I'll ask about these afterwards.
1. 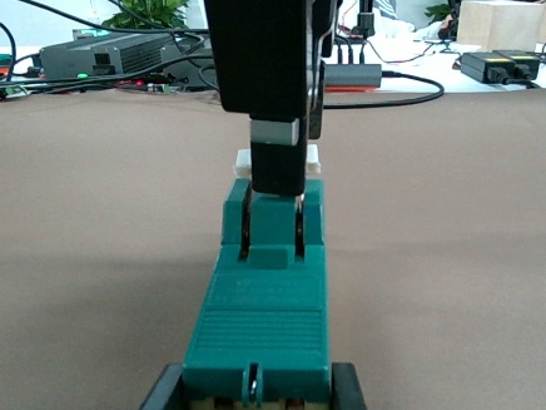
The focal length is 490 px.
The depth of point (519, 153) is three hundred eighty-five millimetres.
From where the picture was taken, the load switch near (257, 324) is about one hundred fifty-four millimetres away.
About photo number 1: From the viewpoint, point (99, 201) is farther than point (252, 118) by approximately one hundred sixty-four millimetres.
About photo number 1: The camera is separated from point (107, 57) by seven hundred one millimetres.
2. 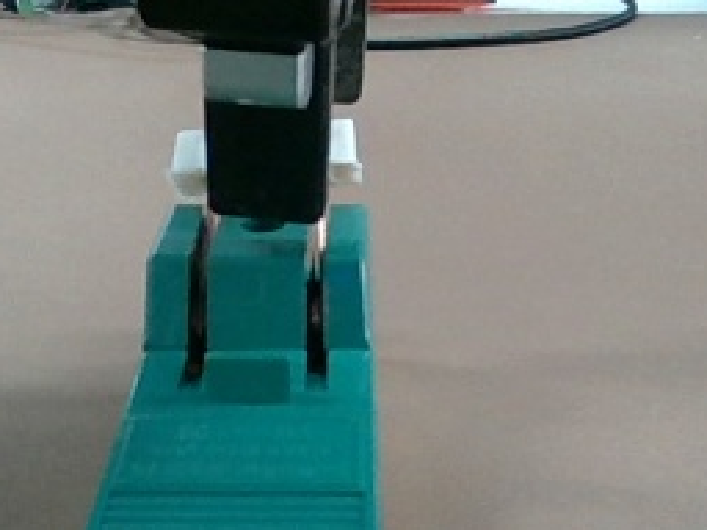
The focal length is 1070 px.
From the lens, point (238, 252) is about one hundred ninety-four millimetres away.
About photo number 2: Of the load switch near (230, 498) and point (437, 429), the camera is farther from point (437, 429).
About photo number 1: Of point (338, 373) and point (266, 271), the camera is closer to point (338, 373).
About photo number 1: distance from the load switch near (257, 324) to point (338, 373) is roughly thirty millimetres
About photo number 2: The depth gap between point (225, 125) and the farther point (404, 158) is two hundred nineteen millimetres.
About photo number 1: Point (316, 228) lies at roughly one hundred ninety-four millimetres from the camera.
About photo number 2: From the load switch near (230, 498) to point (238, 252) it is fifty-one millimetres.
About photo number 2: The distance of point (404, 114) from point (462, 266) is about one hundred fifty millimetres.
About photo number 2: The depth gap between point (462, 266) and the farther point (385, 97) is one hundred fifty-eight millimetres.
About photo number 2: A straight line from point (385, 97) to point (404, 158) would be eighty millimetres long.
